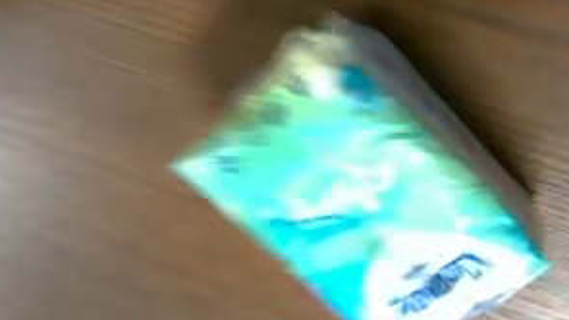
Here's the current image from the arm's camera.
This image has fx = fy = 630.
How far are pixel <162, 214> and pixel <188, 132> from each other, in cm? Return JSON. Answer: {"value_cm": 3.0}
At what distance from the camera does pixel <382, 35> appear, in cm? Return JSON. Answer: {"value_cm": 15.4}
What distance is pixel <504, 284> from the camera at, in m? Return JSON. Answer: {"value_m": 0.140}
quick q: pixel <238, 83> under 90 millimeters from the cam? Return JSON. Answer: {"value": false}
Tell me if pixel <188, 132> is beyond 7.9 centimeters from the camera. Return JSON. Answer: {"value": true}
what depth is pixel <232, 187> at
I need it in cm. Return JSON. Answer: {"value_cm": 14.7}
